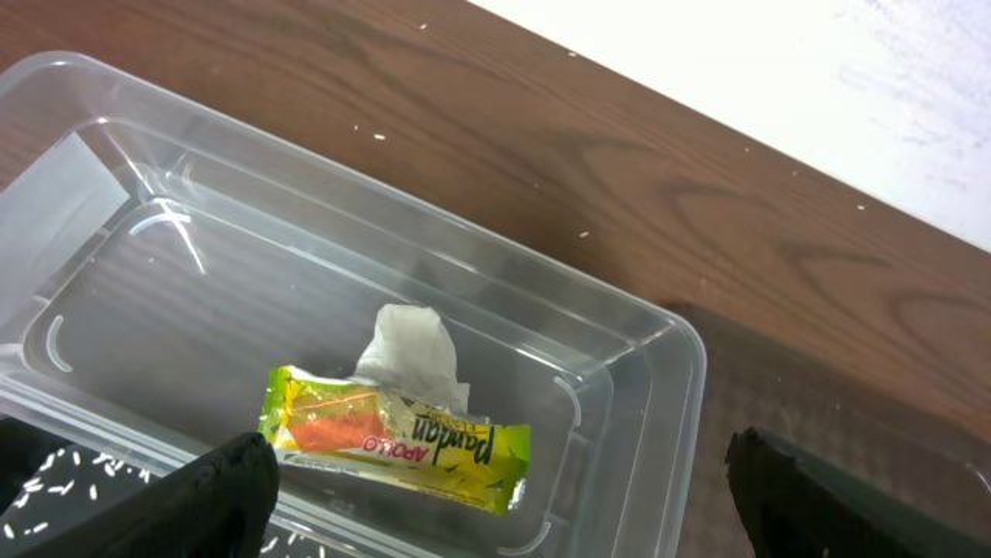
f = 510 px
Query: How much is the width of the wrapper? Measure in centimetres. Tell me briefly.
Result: 4.1 cm
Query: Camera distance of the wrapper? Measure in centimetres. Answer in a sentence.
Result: It's about 24.5 cm away.
